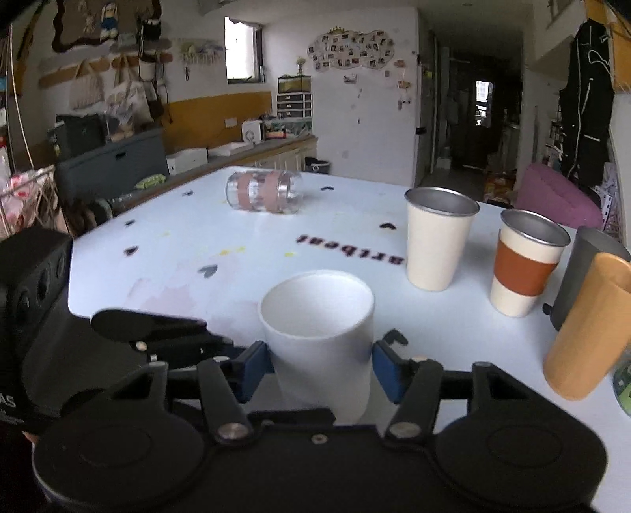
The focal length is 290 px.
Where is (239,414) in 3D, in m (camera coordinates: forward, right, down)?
(0.061, -0.019, 0.033)

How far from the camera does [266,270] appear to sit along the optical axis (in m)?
0.37

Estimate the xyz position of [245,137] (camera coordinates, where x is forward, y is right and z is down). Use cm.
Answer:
(258.6, -74.7, -133.7)

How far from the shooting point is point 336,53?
235.4 cm

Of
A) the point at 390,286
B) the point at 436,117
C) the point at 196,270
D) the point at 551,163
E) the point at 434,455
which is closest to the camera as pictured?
the point at 434,455

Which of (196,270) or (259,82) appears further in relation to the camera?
(259,82)

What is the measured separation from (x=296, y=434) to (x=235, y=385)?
50 mm

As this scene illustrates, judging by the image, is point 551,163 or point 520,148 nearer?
point 551,163

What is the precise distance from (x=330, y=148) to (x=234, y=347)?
10.259 ft

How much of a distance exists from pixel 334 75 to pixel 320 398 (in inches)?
124.61

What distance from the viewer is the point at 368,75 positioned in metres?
2.37

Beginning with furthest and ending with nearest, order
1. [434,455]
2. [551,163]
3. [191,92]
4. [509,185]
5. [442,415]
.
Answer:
[509,185]
[191,92]
[551,163]
[442,415]
[434,455]

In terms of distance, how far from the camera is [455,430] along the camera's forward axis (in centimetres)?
5.3

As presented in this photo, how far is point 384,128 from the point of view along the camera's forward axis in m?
2.60

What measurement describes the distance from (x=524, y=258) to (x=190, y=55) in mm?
2823

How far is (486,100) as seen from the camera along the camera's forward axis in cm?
322.6

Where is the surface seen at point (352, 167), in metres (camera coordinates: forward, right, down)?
(2.978, 0.327, -1.137)

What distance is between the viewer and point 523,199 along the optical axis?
42.96 inches

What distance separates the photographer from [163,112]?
1.81 metres

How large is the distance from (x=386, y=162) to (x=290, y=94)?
1.26 m

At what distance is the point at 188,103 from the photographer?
2040mm

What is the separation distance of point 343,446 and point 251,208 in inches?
20.00
